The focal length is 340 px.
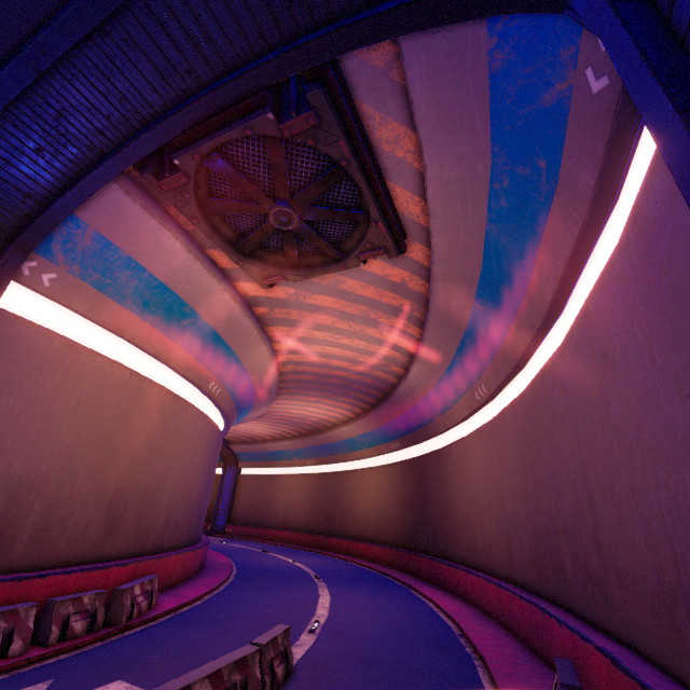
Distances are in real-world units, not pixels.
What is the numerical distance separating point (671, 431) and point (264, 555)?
30697 mm

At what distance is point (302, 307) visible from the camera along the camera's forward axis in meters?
16.3

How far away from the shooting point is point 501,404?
15.5 metres

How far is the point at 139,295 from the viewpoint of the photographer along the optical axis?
40.2 ft

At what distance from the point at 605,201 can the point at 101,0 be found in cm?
969

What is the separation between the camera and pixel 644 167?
5.31 metres

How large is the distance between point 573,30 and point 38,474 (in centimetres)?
1512

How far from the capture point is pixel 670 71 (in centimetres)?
281

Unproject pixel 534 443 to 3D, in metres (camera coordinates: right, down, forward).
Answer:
(6.30, 3.29, 11.49)

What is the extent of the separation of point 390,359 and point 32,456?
52.7 feet

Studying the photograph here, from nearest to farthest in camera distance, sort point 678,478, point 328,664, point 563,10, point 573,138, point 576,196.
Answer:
point 563,10 → point 678,478 → point 573,138 → point 576,196 → point 328,664

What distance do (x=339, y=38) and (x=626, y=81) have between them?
16.3 feet

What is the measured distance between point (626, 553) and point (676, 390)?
3.77 meters

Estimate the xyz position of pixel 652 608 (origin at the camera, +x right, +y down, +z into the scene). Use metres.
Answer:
(5.07, 4.34, 5.68)

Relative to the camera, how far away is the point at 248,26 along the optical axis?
6.60 meters

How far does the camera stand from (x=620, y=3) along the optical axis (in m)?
3.38

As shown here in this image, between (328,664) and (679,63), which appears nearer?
(679,63)

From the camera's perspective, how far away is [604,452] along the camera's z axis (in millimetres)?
7074

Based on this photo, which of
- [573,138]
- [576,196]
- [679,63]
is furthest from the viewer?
[576,196]

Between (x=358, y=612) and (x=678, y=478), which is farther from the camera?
(x=358, y=612)

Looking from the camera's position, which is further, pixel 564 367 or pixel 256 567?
pixel 256 567

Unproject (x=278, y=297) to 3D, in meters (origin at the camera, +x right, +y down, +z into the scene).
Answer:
(-2.98, -2.16, 15.50)

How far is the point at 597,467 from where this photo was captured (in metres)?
7.45
